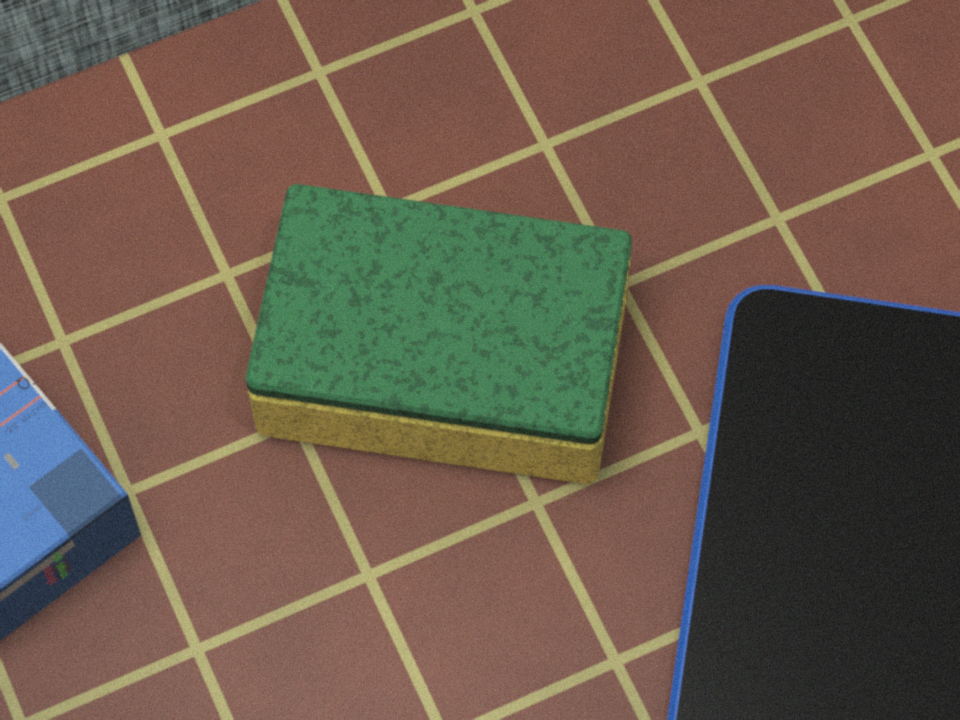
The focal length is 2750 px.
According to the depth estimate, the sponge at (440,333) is 0.66 m from the camera.
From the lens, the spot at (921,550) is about 0.66 m away.
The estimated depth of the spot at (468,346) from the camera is 0.66 m.
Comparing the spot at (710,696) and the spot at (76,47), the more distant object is the spot at (76,47).
